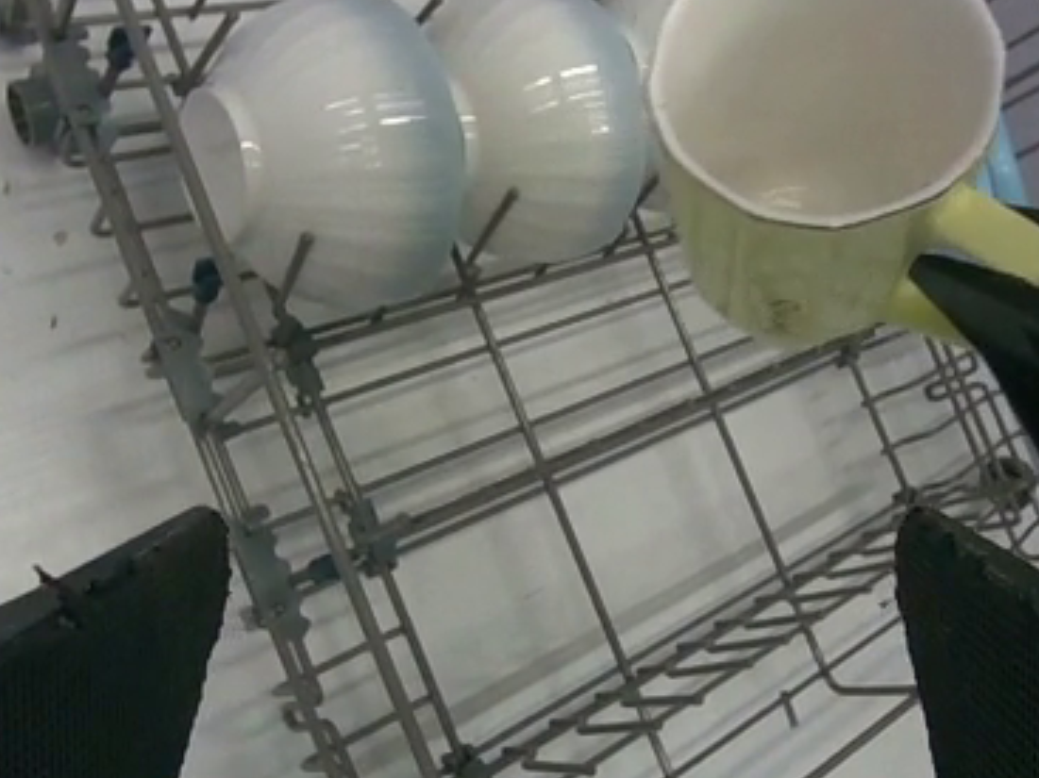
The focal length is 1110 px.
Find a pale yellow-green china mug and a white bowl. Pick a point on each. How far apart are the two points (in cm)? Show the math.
Pale yellow-green china mug: at (828, 66), depth: about 28.7 cm
White bowl: at (539, 57), depth: about 42.1 cm
Offset across the image: about 9.4 cm
Depth offset = 42.1 - 28.7 = 13.4 cm
Straight-line distance = sqrt(offset across the image^2 + depth offset^2) = sqrt(9.4^2 + 13.4^2) = 16.4 cm
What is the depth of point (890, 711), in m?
0.63
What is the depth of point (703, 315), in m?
0.62
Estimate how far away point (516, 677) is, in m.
0.51
